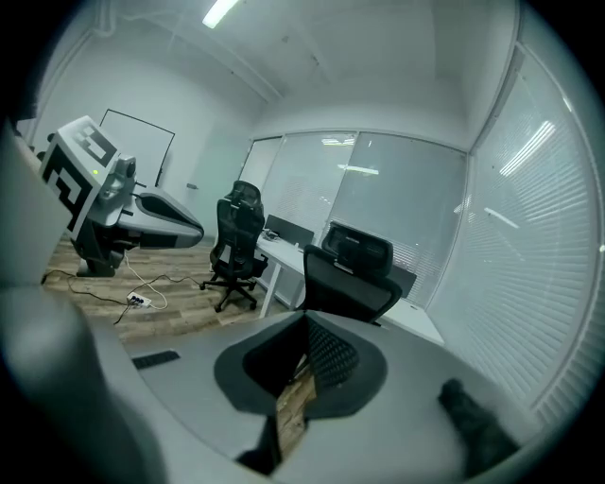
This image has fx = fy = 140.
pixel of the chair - 354,277
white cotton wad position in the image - No white cotton wad in view.
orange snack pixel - Orange snack not found.
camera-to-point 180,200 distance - 2.1 m.
